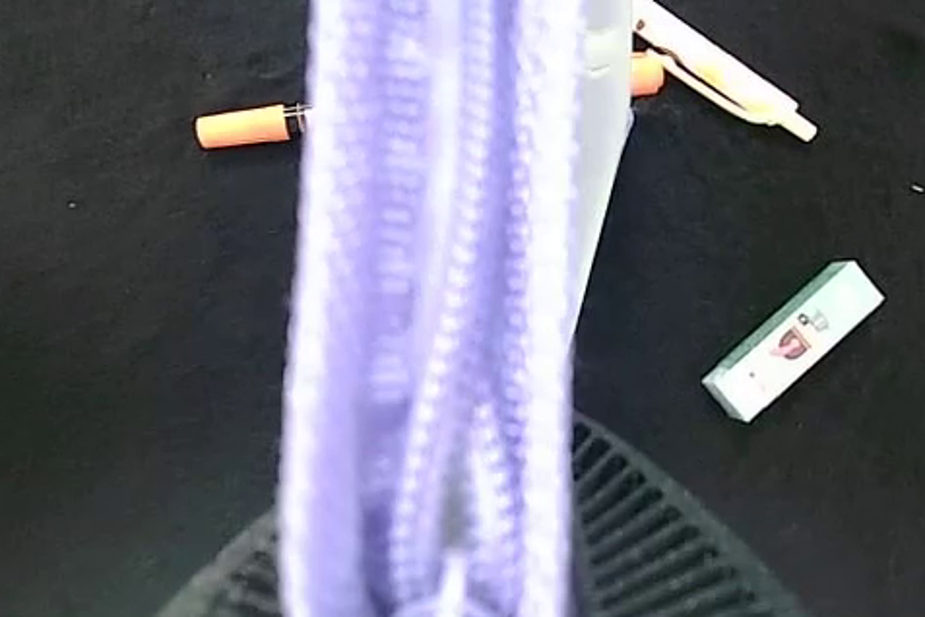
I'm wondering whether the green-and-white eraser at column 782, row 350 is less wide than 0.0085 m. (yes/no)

no

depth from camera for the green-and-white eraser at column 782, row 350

It's about 27.9 cm away.

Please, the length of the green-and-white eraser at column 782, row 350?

It's 6.2 cm long.

